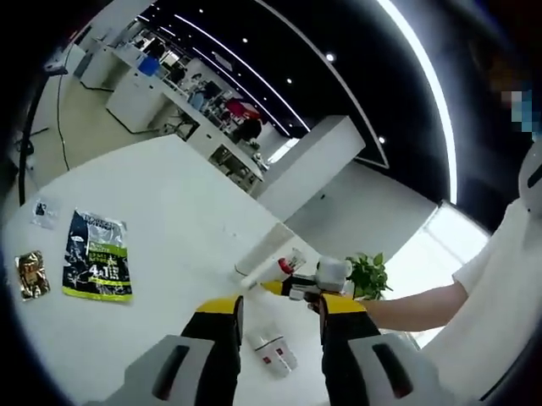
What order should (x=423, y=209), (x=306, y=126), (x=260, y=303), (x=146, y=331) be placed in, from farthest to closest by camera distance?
(x=306, y=126)
(x=423, y=209)
(x=260, y=303)
(x=146, y=331)

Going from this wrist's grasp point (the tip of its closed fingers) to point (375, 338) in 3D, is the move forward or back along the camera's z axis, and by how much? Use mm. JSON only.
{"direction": "back", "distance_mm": 71}

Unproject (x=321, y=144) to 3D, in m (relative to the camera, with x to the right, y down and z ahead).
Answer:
(0.677, -1.121, 2.658)

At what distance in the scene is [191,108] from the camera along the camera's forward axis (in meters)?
2.255

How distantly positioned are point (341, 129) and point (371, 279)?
2.498 meters

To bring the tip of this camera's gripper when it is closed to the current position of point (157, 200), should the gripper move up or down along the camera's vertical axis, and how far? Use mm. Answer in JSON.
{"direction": "up", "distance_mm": 86}

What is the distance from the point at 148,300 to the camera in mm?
191

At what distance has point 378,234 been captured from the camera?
2.535m

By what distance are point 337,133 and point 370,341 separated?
305.6 cm

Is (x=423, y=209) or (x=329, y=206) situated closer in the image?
(x=423, y=209)

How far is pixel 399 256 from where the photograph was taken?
2.134m

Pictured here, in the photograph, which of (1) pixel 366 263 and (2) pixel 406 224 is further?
(2) pixel 406 224

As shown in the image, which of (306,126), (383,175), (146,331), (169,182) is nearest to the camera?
(146,331)

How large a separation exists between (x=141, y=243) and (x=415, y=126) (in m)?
2.935

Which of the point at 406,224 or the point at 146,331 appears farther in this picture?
the point at 406,224

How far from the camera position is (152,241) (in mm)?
282

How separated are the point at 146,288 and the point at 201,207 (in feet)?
1.217

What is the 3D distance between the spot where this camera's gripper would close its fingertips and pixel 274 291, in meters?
0.274

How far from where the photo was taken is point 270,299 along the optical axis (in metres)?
0.461

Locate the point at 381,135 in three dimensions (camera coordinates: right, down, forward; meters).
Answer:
(1.754, -1.346, 2.490)

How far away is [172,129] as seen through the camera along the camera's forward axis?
2918 mm

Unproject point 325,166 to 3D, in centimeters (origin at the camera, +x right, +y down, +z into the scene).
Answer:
(77.9, -80.5, 285.8)

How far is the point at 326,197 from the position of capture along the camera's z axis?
377.7 centimetres

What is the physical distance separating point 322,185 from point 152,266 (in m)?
3.005

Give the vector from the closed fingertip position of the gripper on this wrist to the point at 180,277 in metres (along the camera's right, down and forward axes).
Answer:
(-0.181, 0.067, 0.159)

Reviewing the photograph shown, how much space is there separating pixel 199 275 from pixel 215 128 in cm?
287.3

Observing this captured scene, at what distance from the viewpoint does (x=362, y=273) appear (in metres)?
0.972
